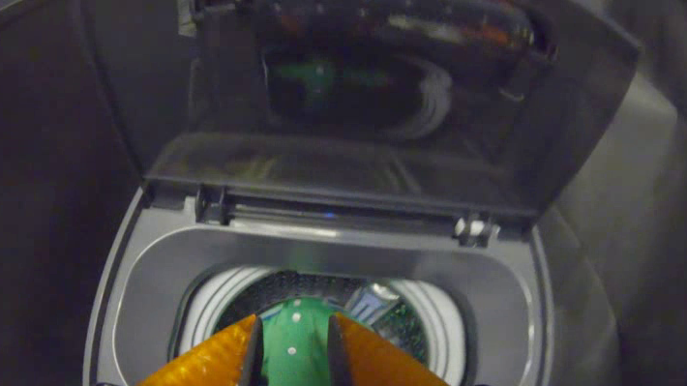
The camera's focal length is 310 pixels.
Estimate, in the real 3D scene, the distance from point column 393, row 127 to point column 189, row 371. Use meters.
0.185
Camera distance of point column 447, row 76? Use meters.
0.164
ok so point column 393, row 127 and point column 227, row 8, which one is further away from the camera in this shot
point column 393, row 127
Estimate how far from the lens point column 211, row 200 is. Use meters.
0.256
Estimate how far from the lens point column 319, row 0 is. Use meters.
0.127
